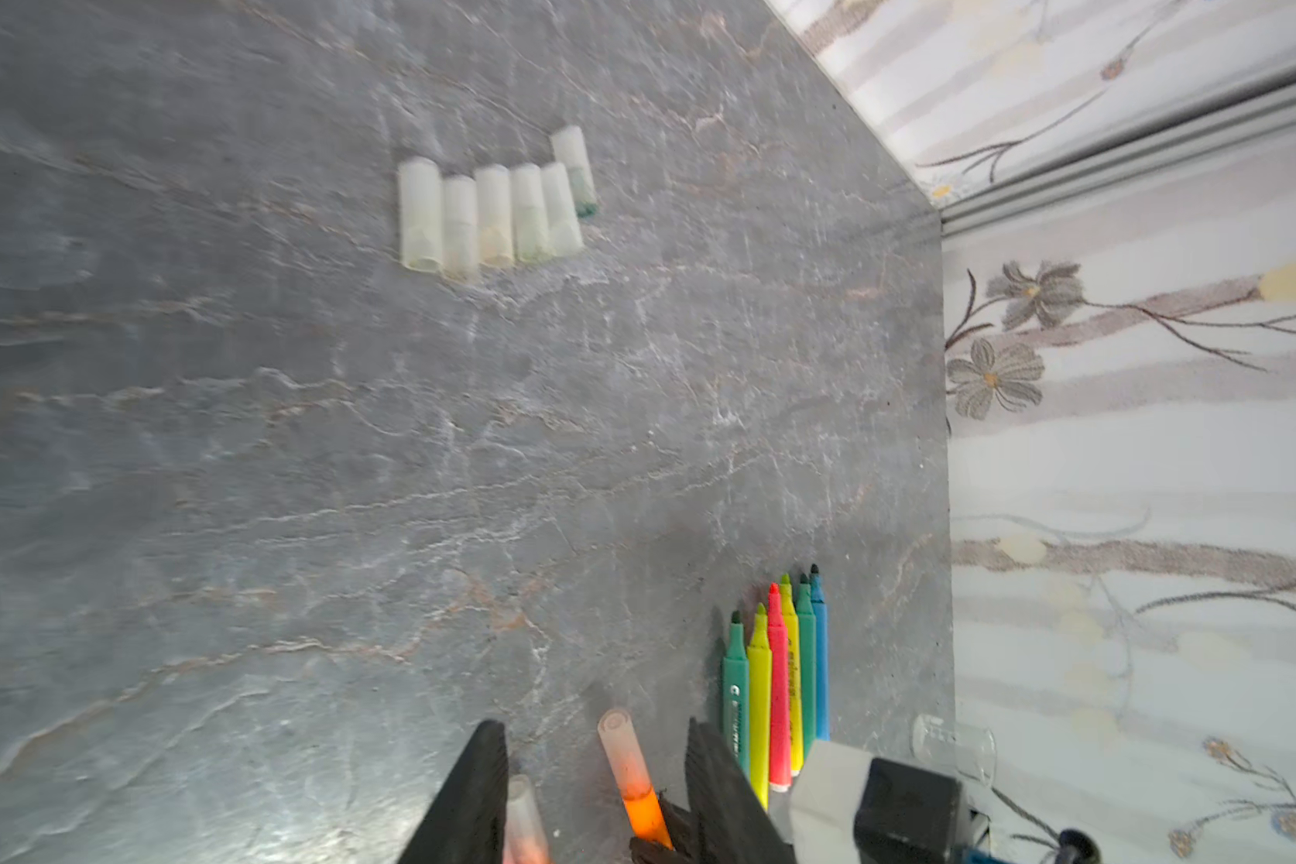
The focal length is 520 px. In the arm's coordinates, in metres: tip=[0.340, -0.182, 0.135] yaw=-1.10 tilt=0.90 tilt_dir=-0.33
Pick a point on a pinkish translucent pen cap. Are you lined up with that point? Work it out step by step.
Pinkish translucent pen cap: at (617, 730)
Going straight down, the gripper lands at: (362, 632)
Gap right in the picture: about 0.109 m
Gap up in the picture: about -0.053 m
Picture right, in the arm's axes = (cos(yaw), sin(yaw)) = (cos(-1.10), sin(-1.10)) = (0.454, -0.891)
Picture up, in the arm's axes = (-sin(yaw), cos(yaw)) = (0.891, 0.454)
Move = gap right * picture right + gap up * picture up = 0.109 * (0.454, -0.891) + (-0.053) * (0.891, 0.454) = (0.002, -0.121) m
New position = tip + move = (0.340, -0.182) + (0.002, -0.121) = (0.342, -0.303) m
Length of the move = sqrt(0.002^2 + (-0.121)^2) = 0.121 m
Lined up (within 0.02 m)? 0.121 >= 0.02, so no
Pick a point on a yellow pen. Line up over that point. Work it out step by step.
Yellow pen: at (787, 601)
Going straight down, the gripper lands at: (362, 632)
Gap right in the picture: about 0.273 m
Gap up in the picture: about -0.018 m (as if seen from straight overhead; perspective puts the point's pixel above the landing spot)
Picture right, in the arm's axes = (cos(yaw), sin(yaw)) = (cos(-1.10), sin(-1.10)) = (0.454, -0.891)
Picture up, in the arm's axes = (-sin(yaw), cos(yaw)) = (0.891, 0.454)
Move = gap right * picture right + gap up * picture up = 0.273 * (0.454, -0.891) + (-0.018) * (0.891, 0.454) = (0.108, -0.251) m
New position = tip + move = (0.340, -0.182) + (0.108, -0.251) = (0.448, -0.433) m
Length of the move = sqrt(0.108^2 + (-0.251)^2) = 0.273 m
Lined up already (within 0.02 m)? 0.273 >= 0.02, so no
